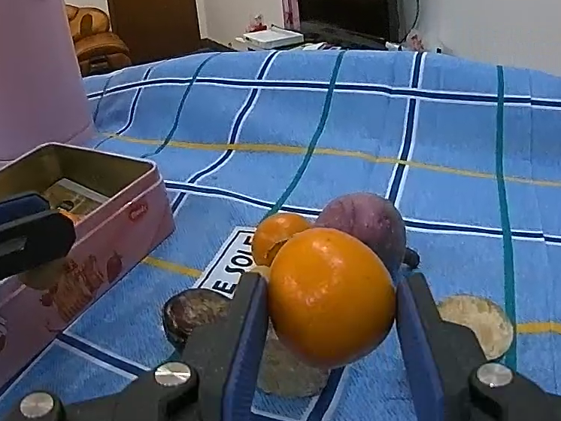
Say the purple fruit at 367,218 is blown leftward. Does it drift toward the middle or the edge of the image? the middle
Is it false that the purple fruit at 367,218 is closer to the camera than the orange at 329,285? yes
